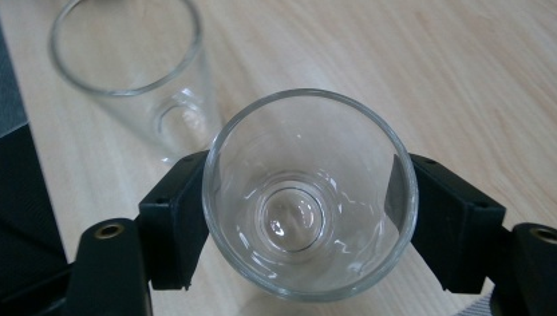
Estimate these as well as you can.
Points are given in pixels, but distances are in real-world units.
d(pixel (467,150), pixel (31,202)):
14.3 inches
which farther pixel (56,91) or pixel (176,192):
Pixel (56,91)
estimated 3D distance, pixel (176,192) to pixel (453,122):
9.8 inches
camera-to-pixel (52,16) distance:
10.0 inches
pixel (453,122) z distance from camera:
9.7 inches
